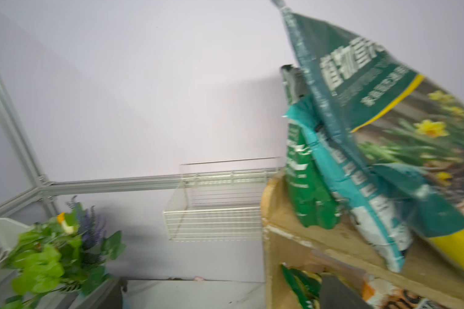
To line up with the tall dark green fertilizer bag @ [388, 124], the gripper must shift right.
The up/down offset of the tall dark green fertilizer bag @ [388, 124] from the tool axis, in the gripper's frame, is 3.3 cm up.
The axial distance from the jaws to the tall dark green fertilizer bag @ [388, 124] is 14.7 cm.
